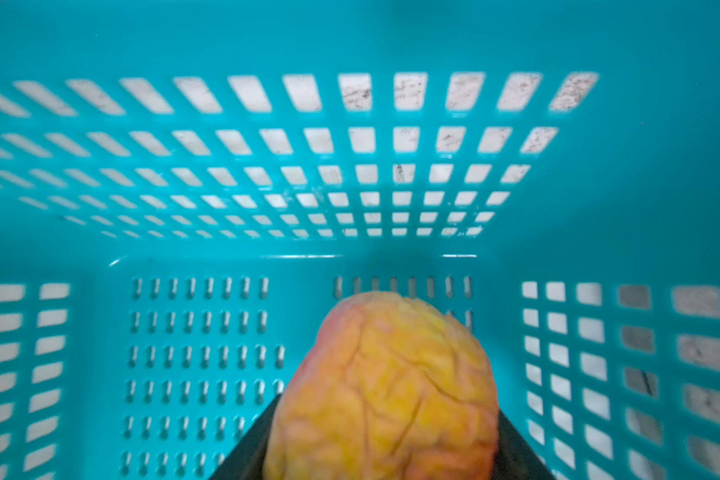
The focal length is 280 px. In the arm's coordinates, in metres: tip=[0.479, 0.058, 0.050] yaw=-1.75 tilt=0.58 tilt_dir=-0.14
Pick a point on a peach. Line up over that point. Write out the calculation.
Peach: pixel (384, 392)
Where the gripper would land: (382, 411)
Offset right in the picture ≈ 0.001 m
Offset up in the picture ≈ 0.015 m
Picture right, in the arm's axes = (cos(yaw), sin(yaw)) = (cos(-1.75), sin(-1.75)) = (-0.178, -0.984)
Picture up, in the arm's axes = (-sin(yaw), cos(yaw)) = (0.984, -0.178)
Move = offset right · picture right + offset up · picture up = 0.001 · (-0.178, -0.984) + 0.015 · (0.984, -0.178) = (0.015, -0.004) m
Target = tip + move = (0.479, 0.058) + (0.015, -0.004) = (0.494, 0.054) m
Distance to move = √(0.015² + (-0.004)²) = 0.016 m
Already lined up (within 0.02 m)? 0.016 < 0.02, so yes
